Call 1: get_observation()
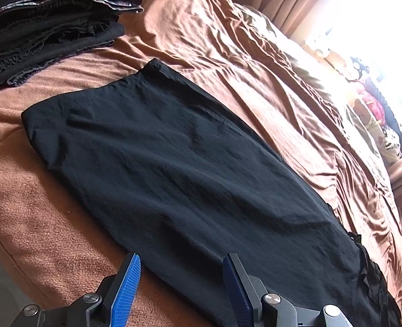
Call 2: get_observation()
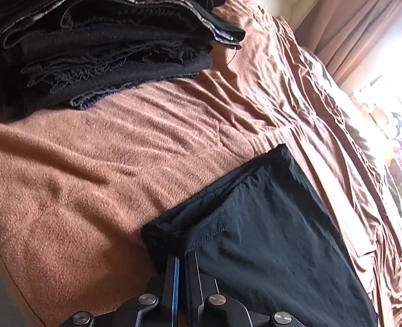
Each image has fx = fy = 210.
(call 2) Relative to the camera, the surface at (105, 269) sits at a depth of 10 cm.
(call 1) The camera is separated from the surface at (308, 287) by 18 cm.
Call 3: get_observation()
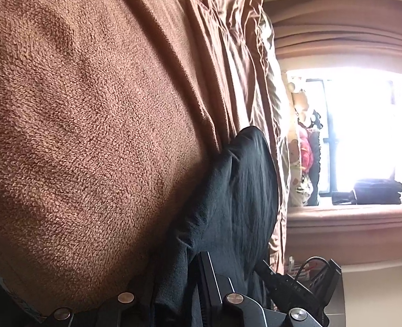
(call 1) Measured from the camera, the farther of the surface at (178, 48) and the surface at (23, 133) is the surface at (178, 48).
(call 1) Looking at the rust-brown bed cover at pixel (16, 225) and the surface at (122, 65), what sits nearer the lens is the rust-brown bed cover at pixel (16, 225).
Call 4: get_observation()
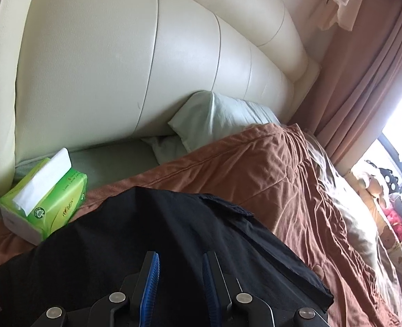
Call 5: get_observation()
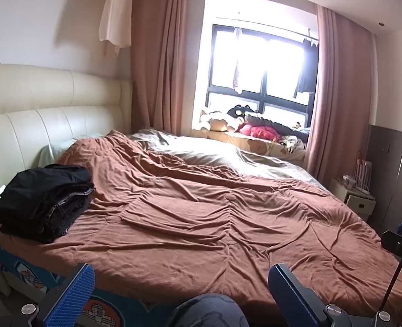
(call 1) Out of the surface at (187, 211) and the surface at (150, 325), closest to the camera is the surface at (150, 325).
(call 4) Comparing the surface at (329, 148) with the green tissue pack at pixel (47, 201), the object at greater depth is the surface at (329, 148).
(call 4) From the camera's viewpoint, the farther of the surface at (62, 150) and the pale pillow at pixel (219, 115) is the pale pillow at pixel (219, 115).
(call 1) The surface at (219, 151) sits 25 cm from the camera.
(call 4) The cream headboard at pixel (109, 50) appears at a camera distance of 32 cm.
